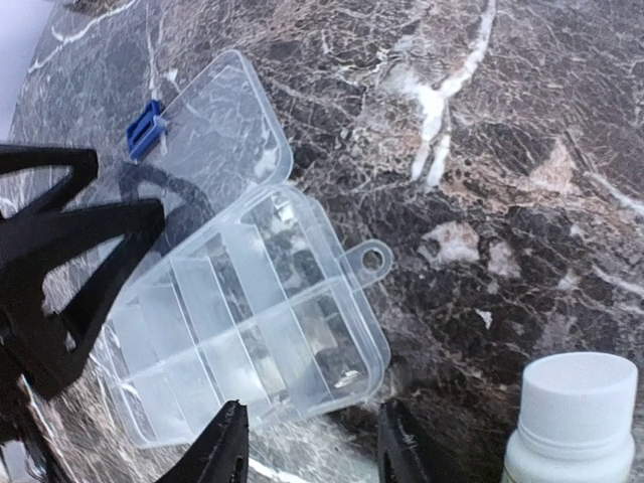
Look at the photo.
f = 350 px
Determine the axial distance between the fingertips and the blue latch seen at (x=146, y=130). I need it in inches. Approx. 3.6 inches
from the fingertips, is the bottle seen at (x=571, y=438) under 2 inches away No
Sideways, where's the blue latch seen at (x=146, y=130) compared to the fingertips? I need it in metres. 0.080 metres to the left
